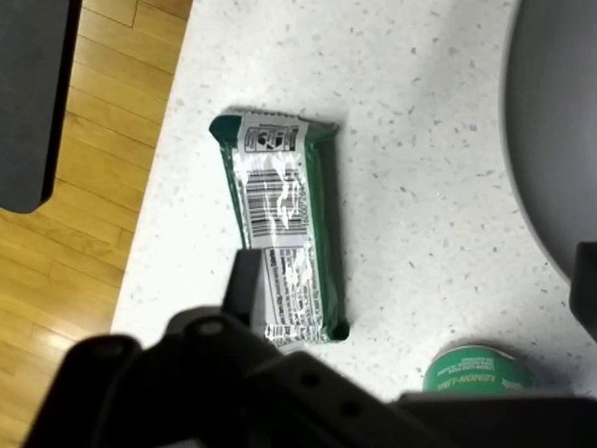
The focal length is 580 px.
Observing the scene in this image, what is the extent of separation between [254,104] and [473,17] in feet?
0.33

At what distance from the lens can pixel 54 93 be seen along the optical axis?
358 mm

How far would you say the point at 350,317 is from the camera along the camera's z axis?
0.989 ft

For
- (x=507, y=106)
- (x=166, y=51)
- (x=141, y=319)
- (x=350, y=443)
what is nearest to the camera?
(x=350, y=443)

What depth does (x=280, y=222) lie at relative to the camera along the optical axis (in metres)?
0.27

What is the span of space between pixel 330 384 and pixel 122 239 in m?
1.32

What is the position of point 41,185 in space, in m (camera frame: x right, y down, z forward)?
(-0.172, -0.026, 0.389)

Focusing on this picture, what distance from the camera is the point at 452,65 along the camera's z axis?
0.23 meters

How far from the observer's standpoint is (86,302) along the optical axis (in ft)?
4.76

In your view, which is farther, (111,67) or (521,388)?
(111,67)

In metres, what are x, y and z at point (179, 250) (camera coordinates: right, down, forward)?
(-0.062, 0.014, 0.303)

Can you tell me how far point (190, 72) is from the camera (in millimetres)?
259

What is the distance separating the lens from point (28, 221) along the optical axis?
137.7 centimetres

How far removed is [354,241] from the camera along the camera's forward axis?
0.28 metres

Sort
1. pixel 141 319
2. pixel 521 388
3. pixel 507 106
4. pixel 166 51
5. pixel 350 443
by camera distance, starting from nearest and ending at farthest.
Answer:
pixel 350 443, pixel 507 106, pixel 521 388, pixel 141 319, pixel 166 51

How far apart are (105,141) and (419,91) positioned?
3.665ft

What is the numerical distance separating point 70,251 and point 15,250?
0.15 metres

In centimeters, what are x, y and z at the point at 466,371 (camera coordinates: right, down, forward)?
(7.9, 6.9, 27.2)

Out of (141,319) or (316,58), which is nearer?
(316,58)

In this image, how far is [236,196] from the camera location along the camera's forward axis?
10.41 inches

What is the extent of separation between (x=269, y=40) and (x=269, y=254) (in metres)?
0.10

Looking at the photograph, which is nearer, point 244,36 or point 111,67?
point 244,36

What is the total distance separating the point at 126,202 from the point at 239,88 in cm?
110.4
